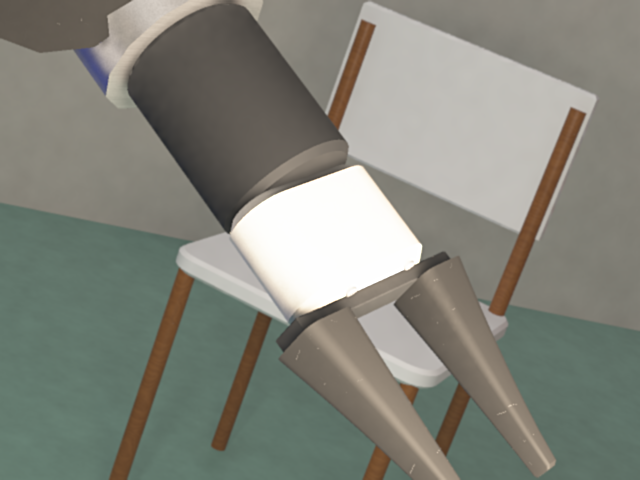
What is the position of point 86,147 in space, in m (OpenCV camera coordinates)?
(-0.558, -0.221, 3.417)

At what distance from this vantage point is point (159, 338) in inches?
84.91

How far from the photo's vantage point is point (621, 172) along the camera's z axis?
3.95m

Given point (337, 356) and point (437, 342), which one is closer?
point (337, 356)

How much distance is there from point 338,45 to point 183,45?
301.3 cm

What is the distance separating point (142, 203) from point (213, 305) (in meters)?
0.41

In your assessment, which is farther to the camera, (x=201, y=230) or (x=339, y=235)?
(x=201, y=230)

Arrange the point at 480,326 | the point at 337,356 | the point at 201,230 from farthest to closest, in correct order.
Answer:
the point at 201,230 > the point at 480,326 > the point at 337,356

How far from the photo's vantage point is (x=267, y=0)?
3417 mm

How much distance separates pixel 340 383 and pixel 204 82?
125 mm

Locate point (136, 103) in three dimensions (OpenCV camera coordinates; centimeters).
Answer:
(-7.2, -5.4, 56.2)

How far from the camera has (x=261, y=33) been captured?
0.56 meters

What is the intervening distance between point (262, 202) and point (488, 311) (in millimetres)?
1848

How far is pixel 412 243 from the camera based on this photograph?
1.799 feet

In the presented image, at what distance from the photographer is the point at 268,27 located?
11.304ft

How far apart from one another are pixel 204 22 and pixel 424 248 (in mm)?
3317

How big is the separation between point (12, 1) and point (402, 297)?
0.19m

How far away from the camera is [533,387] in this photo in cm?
345.3

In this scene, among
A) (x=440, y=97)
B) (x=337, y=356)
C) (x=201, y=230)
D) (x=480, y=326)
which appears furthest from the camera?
(x=201, y=230)

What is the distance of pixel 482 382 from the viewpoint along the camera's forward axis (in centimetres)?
54.2

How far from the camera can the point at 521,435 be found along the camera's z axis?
53.6 cm

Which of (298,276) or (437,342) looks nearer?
(298,276)

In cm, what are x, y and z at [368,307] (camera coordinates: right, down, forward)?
(1.8, 2.5, 53.8)
